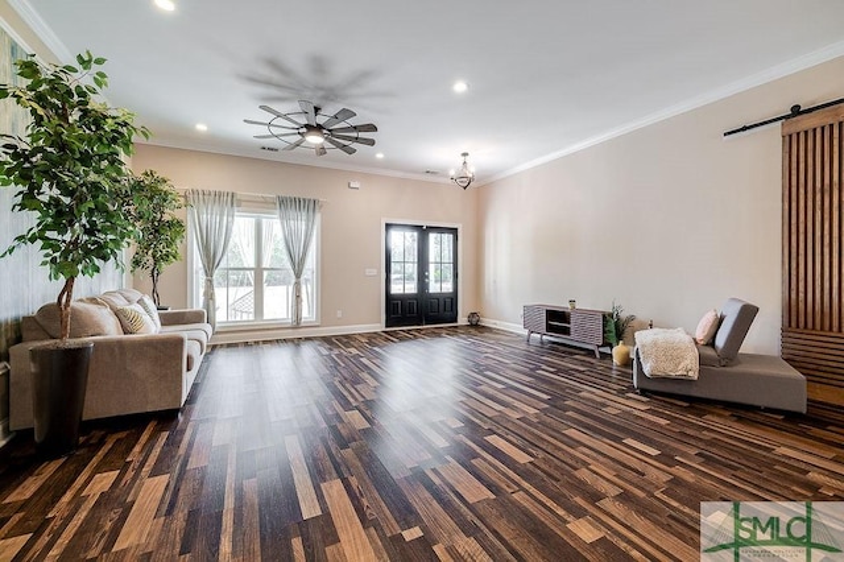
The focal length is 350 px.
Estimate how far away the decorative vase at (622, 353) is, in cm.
452.3
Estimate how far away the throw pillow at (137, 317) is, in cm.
332.2
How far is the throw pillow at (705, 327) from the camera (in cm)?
354.1
